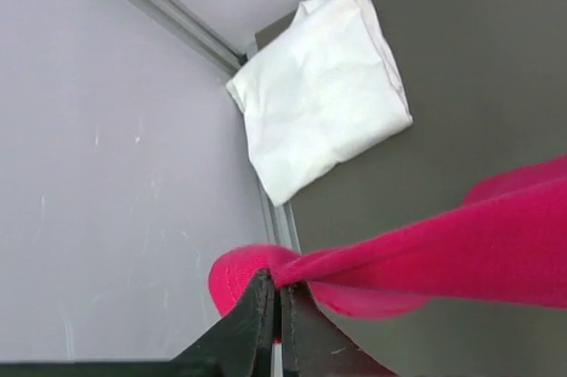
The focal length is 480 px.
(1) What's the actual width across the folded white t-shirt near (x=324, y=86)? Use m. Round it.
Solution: 0.22 meters
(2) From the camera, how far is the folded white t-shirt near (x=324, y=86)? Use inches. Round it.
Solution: 24 inches
